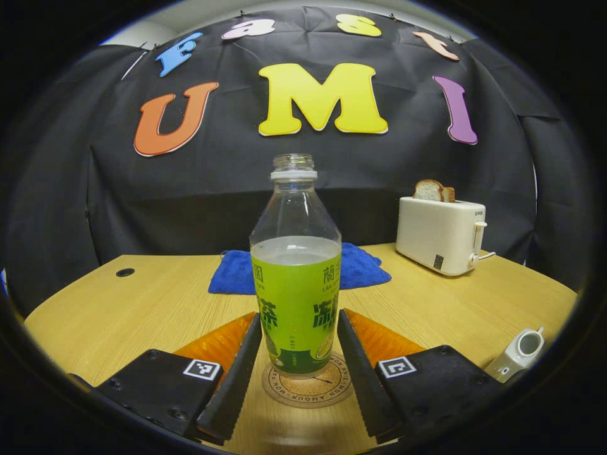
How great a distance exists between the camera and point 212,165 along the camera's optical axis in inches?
17.03

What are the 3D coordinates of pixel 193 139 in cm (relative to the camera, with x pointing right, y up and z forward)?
(-28.4, 26.2, 41.5)

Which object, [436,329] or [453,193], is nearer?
[436,329]

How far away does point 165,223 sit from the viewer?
44.8 centimetres

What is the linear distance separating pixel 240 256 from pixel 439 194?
46.1 centimetres

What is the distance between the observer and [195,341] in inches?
3.52

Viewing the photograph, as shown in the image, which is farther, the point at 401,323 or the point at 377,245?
the point at 377,245

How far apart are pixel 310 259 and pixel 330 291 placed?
0.028 m

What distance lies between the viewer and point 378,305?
0.839 ft

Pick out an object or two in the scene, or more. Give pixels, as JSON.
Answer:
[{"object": "round cork coaster", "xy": [306, 384]}]

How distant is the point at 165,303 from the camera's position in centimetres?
24.2

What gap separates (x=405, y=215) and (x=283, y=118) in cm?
39.8

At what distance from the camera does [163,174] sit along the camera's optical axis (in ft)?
1.368

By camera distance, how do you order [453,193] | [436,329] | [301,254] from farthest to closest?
[453,193] → [436,329] → [301,254]

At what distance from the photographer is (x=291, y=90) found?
1.360 ft

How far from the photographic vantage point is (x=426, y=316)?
0.689 ft

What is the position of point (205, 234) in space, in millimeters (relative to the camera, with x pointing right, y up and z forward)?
(-252, -21, 469)

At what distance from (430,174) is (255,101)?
21.30 inches
